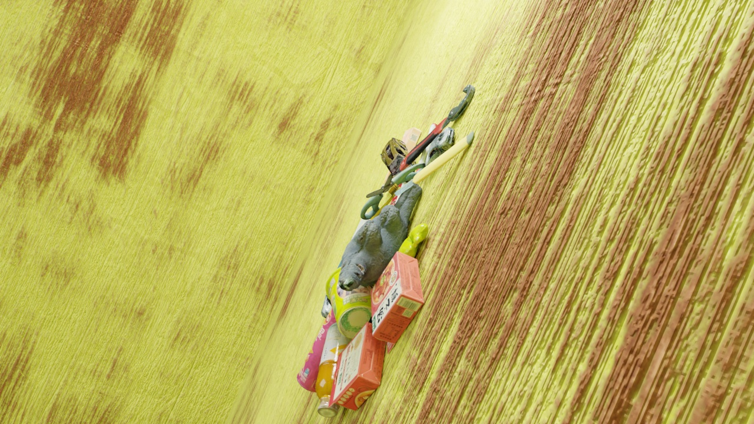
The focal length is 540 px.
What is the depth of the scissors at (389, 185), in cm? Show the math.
Opposite edges: (362, 219), (419, 163)
Real size across the view ≈ 16.8 cm
Size in pixels = √((419 − 362)² + (219 − 163)²) = 80 px
Depth = focal length × real size ÷ size in pixels = 540 × 16.8 ÷ 80 = 113.4 cm
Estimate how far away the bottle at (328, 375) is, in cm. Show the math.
Opposite edges: (336, 323), (321, 415)
Real size across the view ≈ 18.0 cm
Size in pixels = √((336 − 321)² + (415 − 323)²) = 93 px
Depth = focal length × real size ÷ size in pixels = 540 × 18.0 ÷ 93 = 104.5 cm
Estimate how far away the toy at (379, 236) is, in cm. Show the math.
Opposite edges: (416, 183), (343, 289)
Real size across the view ≈ 24.2 cm
Size in pixels = √((416 − 343)² + (289 − 183)²) = 129 px
Depth = focal length × real size ÷ size in pixels = 540 × 24.2 ÷ 129 = 101.3 cm
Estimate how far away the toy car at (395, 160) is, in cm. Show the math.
Opposite edges: (399, 139), (386, 183)
Real size across the view ≈ 11.1 cm
Size in pixels = √((399 − 386)² + (183 − 139)²) = 46 px
Depth = focal length × real size ÷ size in pixels = 540 × 11.1 ÷ 46 = 130.3 cm
